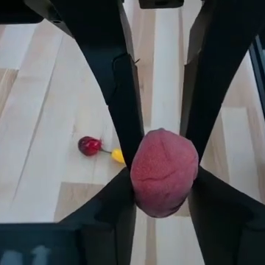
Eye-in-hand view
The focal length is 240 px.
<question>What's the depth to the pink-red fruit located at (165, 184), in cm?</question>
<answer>8.6</answer>
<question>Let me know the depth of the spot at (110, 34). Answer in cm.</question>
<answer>8.0</answer>
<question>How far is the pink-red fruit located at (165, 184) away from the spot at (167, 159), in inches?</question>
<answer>0.4</answer>
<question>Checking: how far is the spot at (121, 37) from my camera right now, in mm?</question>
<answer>81</answer>
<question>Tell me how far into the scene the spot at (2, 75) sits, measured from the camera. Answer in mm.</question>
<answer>314</answer>
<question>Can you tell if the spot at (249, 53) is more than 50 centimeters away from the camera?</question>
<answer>no</answer>
